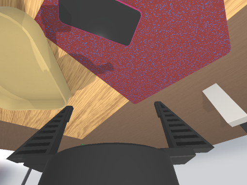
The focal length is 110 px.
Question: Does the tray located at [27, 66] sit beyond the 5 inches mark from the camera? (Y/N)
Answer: Y

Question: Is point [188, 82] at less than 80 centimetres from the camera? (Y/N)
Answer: N

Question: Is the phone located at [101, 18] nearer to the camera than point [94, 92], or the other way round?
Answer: the phone located at [101, 18]

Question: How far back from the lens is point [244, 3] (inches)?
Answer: ~7.9 inches

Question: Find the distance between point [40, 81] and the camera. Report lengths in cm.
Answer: ~30.5 centimetres

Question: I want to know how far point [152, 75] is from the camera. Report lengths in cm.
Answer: ~30.8 centimetres

